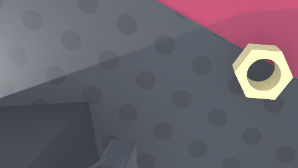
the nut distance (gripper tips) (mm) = 34
